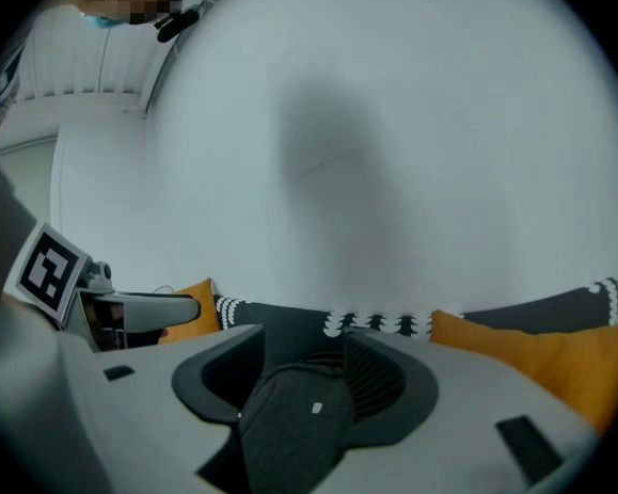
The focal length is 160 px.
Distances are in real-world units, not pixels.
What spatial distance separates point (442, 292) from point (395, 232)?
16.1cm

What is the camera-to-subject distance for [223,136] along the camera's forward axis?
0.487 metres

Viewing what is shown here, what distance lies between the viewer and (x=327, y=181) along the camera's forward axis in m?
0.350

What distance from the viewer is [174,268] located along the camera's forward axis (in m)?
1.032

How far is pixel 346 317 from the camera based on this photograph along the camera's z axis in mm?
376

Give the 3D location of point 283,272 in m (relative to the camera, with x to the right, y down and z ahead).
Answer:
(-0.077, 0.078, 0.478)

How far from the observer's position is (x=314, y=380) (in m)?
0.284

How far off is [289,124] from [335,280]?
41.9 cm

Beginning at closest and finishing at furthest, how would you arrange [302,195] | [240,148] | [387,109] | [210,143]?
1. [387,109]
2. [302,195]
3. [240,148]
4. [210,143]

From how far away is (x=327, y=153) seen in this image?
1.091 feet

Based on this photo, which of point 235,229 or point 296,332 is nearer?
point 296,332

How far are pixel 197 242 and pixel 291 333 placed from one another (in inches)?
26.53

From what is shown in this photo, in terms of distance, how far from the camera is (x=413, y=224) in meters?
0.278

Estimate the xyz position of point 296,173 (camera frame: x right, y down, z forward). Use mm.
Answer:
(-31, -185, 382)

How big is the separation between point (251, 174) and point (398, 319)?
557 mm

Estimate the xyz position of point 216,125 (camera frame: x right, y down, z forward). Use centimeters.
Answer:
(-36.7, -49.1, 49.6)

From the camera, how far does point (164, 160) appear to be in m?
0.842

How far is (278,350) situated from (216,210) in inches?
22.53

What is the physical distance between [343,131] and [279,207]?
9.75 inches

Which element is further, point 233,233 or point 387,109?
point 233,233

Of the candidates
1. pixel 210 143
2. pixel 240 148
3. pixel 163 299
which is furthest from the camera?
pixel 210 143

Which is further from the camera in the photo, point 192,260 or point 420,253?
point 192,260

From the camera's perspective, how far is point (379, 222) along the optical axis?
31.2 centimetres
